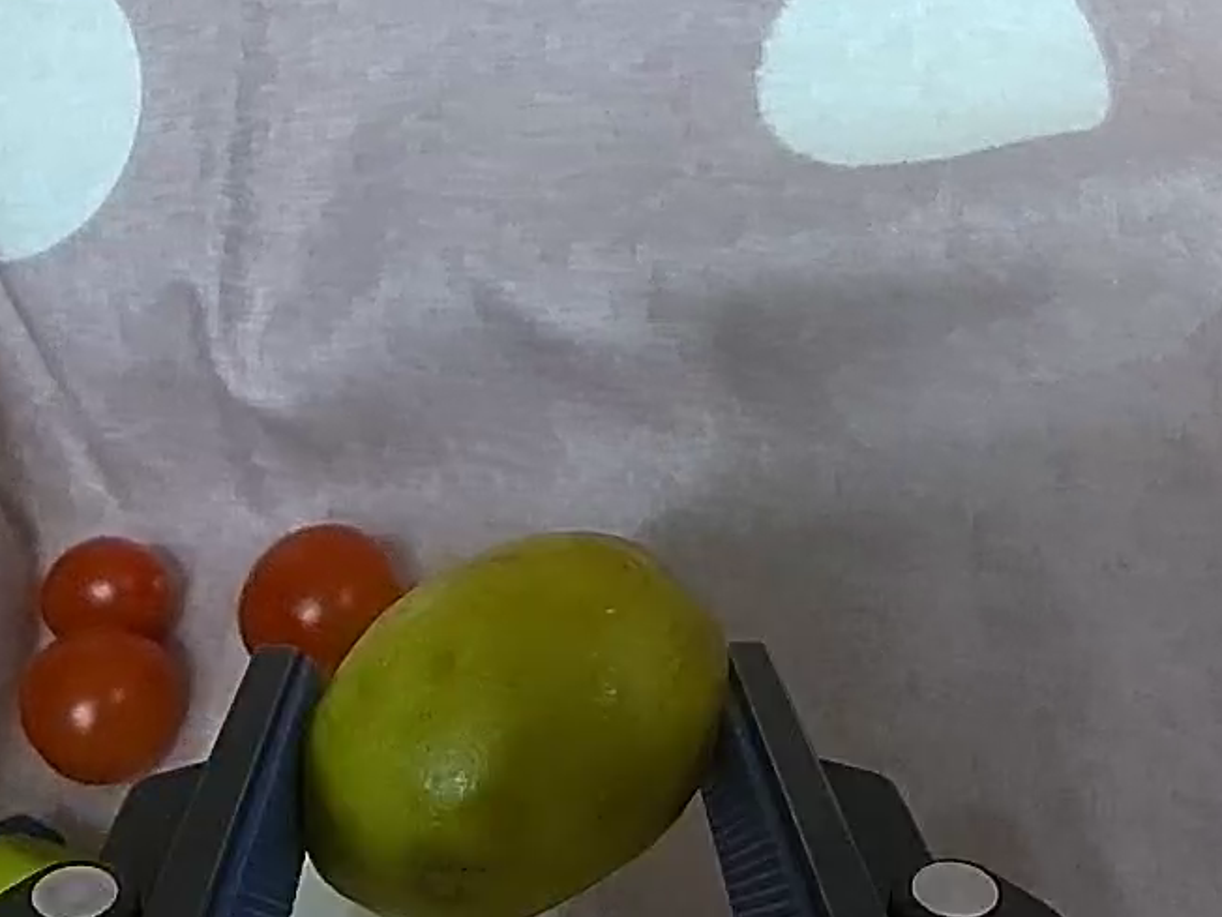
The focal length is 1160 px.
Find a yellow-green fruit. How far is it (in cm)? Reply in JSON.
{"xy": [523, 719], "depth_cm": 10.0}
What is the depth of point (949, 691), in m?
0.15
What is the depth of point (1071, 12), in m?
0.20
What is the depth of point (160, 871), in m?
0.08
